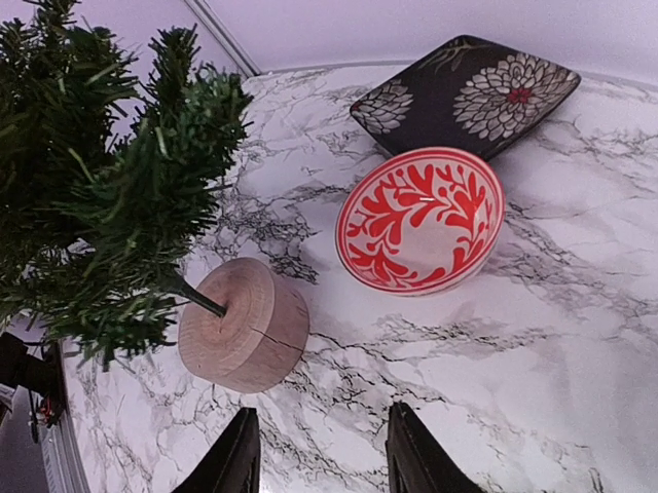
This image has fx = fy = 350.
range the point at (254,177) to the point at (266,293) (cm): 25
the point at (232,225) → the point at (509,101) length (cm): 34
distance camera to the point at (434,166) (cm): 25
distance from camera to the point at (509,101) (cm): 29
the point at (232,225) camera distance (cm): 43
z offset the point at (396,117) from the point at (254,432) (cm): 28
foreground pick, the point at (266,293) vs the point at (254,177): point at (266,293)
